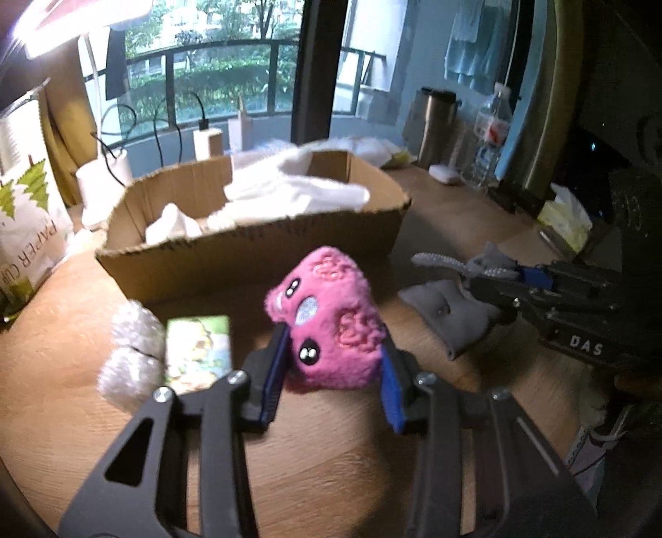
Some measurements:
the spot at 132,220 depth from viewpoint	19.8 centimetres
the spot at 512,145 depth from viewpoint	71.7 centimetres
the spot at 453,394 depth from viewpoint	6.6 centimetres
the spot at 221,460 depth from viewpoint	4.2 centimetres
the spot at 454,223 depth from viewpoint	32.7 centimetres
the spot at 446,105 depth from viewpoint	36.7 centimetres
